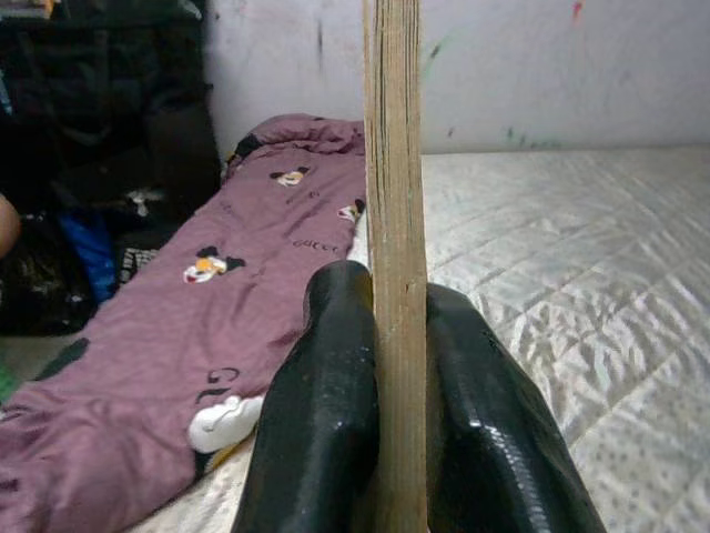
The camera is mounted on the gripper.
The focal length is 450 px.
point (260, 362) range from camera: 63.2 centimetres
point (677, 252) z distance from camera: 84.5 centimetres
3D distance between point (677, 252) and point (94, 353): 103.7 centimetres
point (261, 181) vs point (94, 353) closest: Point (94, 353)
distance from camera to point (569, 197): 110.3 centimetres
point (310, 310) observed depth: 8.6 centimetres
